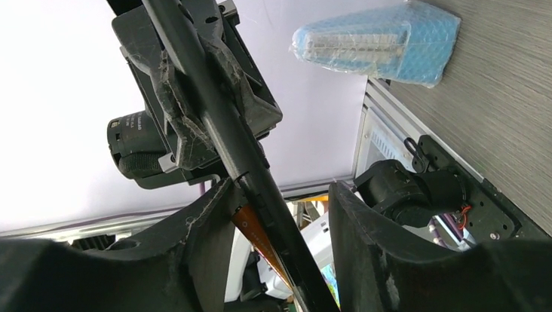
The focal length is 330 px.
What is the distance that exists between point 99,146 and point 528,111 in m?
0.694

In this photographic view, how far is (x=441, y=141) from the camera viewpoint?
1.607ft

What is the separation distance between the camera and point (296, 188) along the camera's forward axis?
2.729ft

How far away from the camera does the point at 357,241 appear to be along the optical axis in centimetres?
8.7

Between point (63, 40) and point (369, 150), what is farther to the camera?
point (369, 150)

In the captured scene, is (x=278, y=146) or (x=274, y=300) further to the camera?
(x=278, y=146)

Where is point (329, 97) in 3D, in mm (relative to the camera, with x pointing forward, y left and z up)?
(699, -117, 127)

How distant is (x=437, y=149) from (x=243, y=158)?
461mm

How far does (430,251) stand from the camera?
0.067 m

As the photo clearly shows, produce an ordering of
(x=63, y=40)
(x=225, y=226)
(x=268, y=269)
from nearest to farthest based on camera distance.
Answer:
(x=225, y=226), (x=268, y=269), (x=63, y=40)

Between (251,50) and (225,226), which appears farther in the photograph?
(251,50)

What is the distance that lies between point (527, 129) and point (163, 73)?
1.284ft

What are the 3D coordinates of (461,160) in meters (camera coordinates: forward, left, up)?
(0.452, -0.266, -0.007)

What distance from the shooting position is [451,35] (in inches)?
16.48

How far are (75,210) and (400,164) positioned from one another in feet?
2.250

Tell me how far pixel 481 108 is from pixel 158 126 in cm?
39.4

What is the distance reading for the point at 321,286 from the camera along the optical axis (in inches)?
4.01

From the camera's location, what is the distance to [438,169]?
1.603 feet

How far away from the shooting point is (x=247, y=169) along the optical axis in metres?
0.107

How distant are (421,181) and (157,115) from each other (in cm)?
36.5

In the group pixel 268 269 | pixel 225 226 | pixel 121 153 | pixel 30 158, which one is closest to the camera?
pixel 225 226

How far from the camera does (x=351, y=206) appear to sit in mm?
106

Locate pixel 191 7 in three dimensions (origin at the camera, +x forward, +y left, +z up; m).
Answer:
(0.185, 0.048, 0.085)
